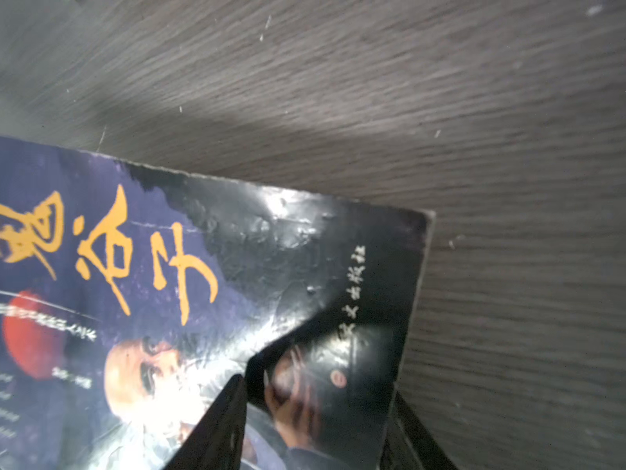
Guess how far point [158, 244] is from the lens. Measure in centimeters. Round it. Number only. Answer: 10
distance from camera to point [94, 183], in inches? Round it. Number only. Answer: 4
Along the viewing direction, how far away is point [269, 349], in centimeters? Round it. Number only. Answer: 9
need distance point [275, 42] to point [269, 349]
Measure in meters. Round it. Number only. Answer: 0.11
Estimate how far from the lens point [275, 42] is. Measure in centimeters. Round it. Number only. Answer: 10
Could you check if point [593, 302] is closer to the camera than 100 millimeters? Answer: yes
